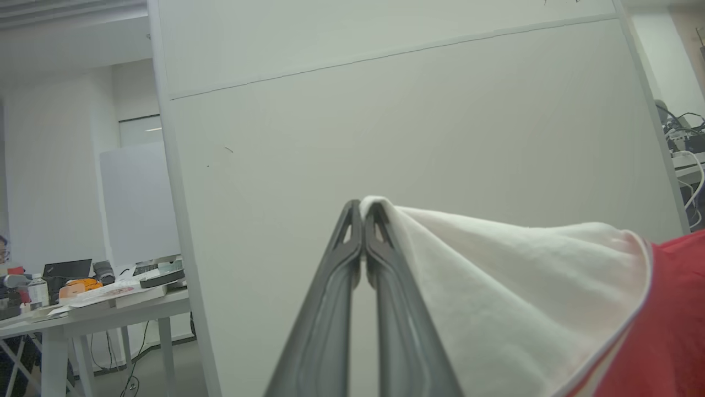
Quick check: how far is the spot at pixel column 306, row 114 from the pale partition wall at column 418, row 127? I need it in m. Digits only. 0.21
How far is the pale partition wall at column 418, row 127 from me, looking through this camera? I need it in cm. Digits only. 51
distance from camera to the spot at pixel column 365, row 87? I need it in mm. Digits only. 499
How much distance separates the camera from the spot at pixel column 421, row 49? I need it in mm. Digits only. 511
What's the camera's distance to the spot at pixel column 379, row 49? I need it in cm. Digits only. 50
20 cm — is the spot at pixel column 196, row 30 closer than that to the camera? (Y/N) N
